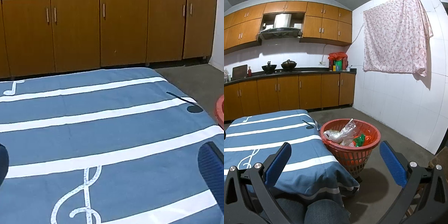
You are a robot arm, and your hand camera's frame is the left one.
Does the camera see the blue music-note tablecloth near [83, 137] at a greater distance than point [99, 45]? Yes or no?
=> No.
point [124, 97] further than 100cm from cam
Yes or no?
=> No.
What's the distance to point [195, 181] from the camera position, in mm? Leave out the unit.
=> 304
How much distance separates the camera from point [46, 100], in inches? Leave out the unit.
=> 20.7
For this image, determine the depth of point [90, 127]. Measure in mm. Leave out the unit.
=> 436
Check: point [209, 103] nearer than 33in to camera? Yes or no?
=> No.
